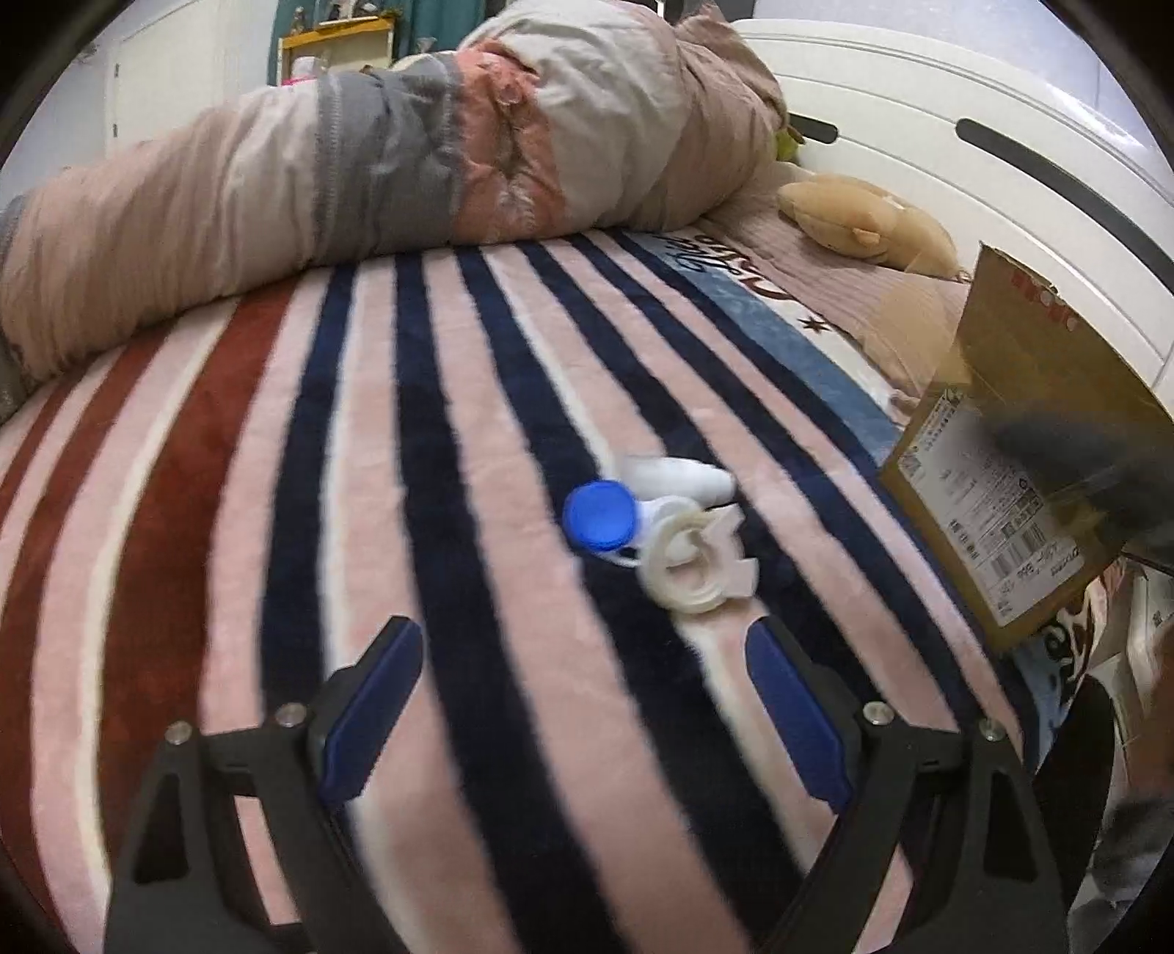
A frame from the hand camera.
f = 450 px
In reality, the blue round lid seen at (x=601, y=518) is 0.032m wide.
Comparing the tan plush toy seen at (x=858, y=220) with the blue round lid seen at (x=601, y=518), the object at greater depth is the tan plush toy.
